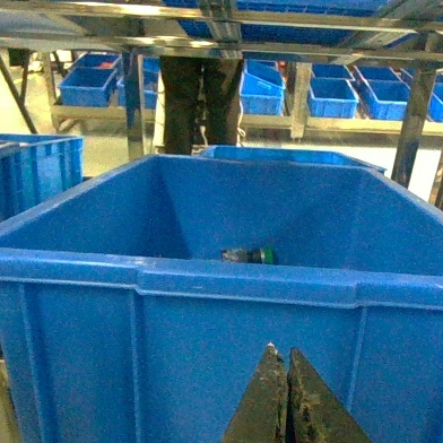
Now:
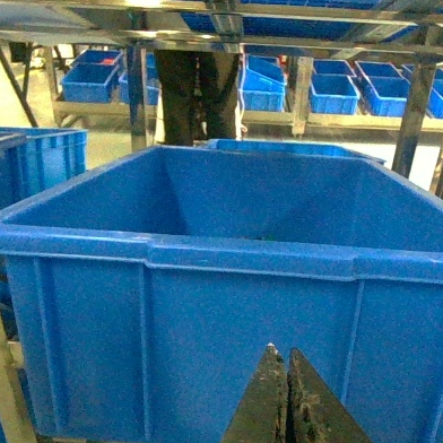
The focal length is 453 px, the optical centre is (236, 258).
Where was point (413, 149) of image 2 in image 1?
[413, 154]
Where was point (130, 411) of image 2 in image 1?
[122, 441]
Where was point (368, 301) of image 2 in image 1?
[372, 328]
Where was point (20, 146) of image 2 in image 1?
[14, 154]
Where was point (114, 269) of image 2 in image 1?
[104, 295]
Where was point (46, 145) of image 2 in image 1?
[41, 152]
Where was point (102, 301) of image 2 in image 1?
[91, 327]
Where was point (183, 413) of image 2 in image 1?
[177, 442]
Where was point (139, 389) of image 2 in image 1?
[131, 418]
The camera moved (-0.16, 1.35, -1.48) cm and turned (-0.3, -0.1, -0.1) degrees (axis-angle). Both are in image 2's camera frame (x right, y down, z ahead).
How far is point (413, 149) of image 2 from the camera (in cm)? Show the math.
In image 1: (413, 154)
Lens distortion: small
Without the rotation = (413, 154) rotated by (0.3, 0.1, 0.1) degrees = (414, 152)
Parallax in y = 152 - 149 = 3 px, too small to triangulate
Depth by eye: about 108.2 cm
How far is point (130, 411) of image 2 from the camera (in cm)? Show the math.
In image 1: (122, 441)
Lens distortion: small
Without the rotation = (122, 441) rotated by (0.3, 0.1, 0.1) degrees = (123, 438)
Parallax in y = 438 - 411 = 27 px
Pixels from centre = 438 - 258 = 180 px
Depth = (focal length * move down - pixels from centre * move ahead) / parallax = (453 * 1.35 - 180 * (-1.48)) / 27 = (611.55 - (-266.4)) / 27 = 877.95 / 27 = 32.5 cm
